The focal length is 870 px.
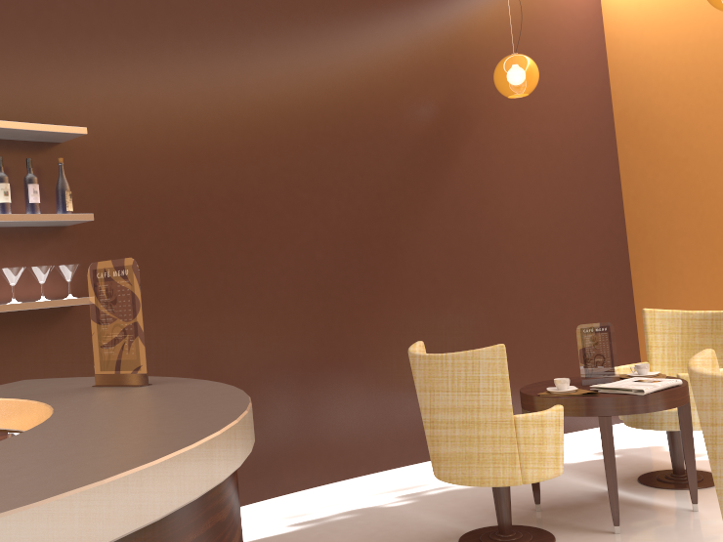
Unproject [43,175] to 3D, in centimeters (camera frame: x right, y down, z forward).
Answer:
(-165, -50, 440)

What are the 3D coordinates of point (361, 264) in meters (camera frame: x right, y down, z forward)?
(-0.01, -0.05, 5.79)

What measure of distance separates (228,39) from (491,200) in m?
2.27

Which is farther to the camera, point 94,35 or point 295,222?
point 295,222

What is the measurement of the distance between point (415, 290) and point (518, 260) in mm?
918

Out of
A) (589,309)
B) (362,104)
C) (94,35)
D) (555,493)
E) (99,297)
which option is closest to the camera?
(99,297)

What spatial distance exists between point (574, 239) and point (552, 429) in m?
2.76

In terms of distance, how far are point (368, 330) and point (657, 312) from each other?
1866mm

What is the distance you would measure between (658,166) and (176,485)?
18.8ft

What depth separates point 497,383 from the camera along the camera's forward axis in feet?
13.4

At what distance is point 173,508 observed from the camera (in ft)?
4.98

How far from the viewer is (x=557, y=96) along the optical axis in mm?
6692

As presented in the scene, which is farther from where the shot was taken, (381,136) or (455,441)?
(381,136)

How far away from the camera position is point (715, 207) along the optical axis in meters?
6.11

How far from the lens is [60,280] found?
4.44 metres

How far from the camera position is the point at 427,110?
6.15 m

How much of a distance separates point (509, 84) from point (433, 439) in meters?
2.56

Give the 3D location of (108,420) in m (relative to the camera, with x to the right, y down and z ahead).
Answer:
(-0.59, 0.35, 2.02)

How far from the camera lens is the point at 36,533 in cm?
123

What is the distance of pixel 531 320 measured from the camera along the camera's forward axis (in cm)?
648

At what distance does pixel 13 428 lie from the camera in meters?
2.70

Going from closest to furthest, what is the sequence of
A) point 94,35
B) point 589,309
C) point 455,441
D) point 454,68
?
point 455,441
point 94,35
point 454,68
point 589,309
